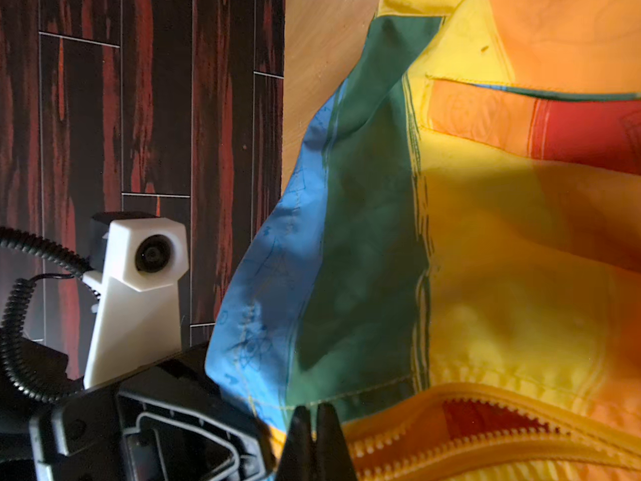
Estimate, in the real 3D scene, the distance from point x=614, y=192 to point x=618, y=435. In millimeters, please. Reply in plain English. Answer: The actual distance between point x=614, y=192 and point x=618, y=435 is close to 75 millimeters.
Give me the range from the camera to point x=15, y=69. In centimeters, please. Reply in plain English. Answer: Looking through the camera, point x=15, y=69 is about 49.4 centimeters away.
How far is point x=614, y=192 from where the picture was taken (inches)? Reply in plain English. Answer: In camera coordinates, point x=614, y=192 has a depth of 4.8 inches.
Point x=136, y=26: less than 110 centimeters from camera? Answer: Yes.
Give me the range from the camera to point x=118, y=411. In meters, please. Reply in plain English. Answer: Point x=118, y=411 lies at roughly 0.151 meters from the camera.
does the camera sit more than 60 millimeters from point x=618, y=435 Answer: Yes.
